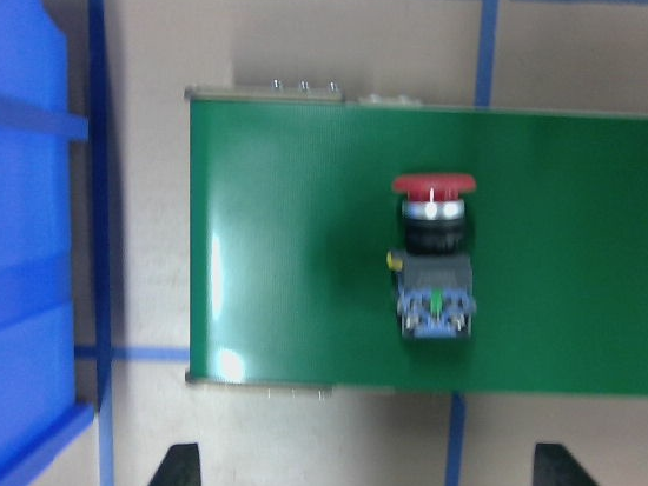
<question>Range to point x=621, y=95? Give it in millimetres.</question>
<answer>340 mm.</answer>
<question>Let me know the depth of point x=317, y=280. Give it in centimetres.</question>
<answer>29 cm.</answer>
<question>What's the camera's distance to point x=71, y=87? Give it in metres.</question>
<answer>0.35 m.</answer>
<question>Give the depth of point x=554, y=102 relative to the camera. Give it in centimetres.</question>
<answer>34 cm.</answer>
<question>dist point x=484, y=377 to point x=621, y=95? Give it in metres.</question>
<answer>0.20 m.</answer>
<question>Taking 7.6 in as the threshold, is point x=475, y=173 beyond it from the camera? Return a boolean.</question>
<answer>True</answer>
